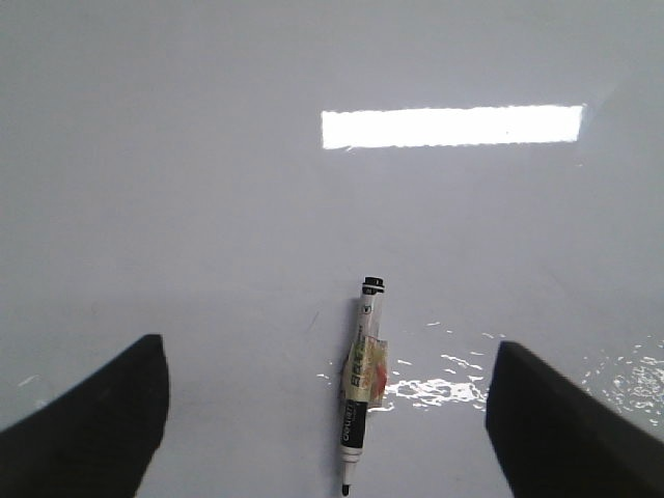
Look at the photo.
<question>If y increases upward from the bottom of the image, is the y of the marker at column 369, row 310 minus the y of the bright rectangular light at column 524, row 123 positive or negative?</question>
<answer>negative</answer>
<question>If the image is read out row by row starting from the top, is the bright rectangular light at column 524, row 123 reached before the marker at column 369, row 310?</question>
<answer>yes</answer>
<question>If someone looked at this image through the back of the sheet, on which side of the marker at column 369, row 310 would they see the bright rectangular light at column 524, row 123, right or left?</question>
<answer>left</answer>
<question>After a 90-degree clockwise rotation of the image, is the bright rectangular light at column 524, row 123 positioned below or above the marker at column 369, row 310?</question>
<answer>below</answer>
